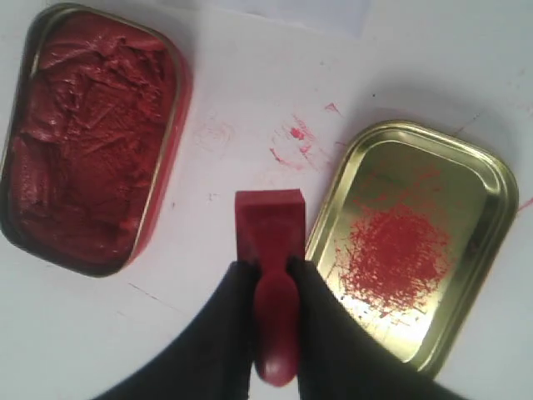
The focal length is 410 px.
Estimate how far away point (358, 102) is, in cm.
20.6
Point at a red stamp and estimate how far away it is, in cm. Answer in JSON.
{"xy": [269, 223], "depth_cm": 11.9}
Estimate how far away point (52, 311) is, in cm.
25.7
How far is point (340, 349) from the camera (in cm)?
7.3
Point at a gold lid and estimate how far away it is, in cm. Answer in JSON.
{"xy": [412, 242], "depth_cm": 21.2}
